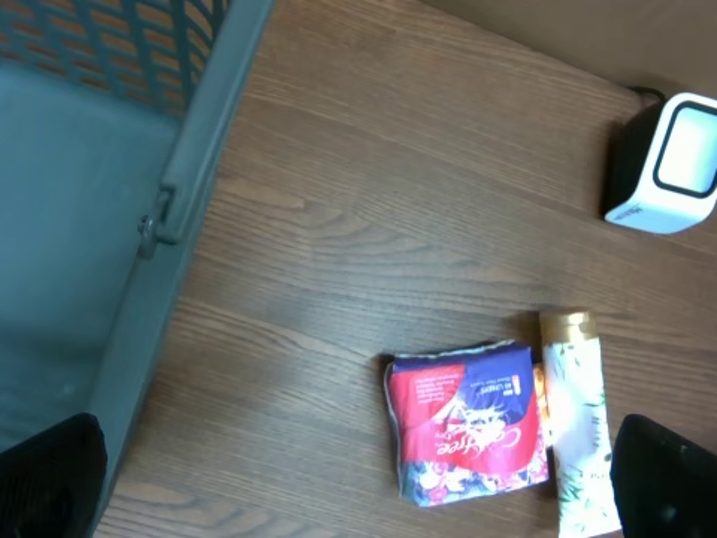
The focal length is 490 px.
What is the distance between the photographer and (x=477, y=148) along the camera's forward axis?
51.7cm

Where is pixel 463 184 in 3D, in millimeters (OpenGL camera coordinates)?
(110, 88, -509)

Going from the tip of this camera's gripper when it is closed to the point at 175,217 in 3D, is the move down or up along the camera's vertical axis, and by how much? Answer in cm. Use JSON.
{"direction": "up", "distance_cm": 5.6}

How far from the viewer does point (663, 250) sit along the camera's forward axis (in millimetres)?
545

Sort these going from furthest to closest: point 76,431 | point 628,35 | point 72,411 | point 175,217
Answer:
point 628,35 > point 72,411 > point 175,217 > point 76,431

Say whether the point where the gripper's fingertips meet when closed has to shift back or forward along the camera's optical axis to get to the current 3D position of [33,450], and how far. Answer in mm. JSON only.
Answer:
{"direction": "back", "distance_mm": 21}

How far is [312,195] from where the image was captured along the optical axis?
477 millimetres

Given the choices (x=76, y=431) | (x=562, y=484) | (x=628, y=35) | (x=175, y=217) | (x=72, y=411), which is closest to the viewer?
(x=76, y=431)

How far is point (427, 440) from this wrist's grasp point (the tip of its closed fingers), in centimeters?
33.6

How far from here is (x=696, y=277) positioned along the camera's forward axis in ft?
1.80

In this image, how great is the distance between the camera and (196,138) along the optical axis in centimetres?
20.7

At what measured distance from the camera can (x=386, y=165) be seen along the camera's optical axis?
49.5 centimetres

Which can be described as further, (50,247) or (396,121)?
(396,121)

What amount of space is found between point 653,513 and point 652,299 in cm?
52.9

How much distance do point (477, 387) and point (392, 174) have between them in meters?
0.22

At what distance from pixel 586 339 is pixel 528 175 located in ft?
0.61

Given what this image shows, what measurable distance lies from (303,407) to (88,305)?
8.32 inches

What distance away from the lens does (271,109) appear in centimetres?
48.0

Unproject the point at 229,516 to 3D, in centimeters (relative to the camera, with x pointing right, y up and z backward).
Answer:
(-11.4, -21.9, -42.4)

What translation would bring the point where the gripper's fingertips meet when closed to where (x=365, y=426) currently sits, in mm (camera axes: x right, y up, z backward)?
(8, -115, -362)

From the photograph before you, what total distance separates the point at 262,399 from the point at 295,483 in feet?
0.27

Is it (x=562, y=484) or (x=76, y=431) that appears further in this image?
(x=562, y=484)

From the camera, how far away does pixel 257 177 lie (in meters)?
0.47

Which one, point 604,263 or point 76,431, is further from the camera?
point 604,263

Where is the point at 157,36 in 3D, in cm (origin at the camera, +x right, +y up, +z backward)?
(-14.6, 16.9, -34.8)

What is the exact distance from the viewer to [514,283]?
505mm

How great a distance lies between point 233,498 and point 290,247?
232 mm
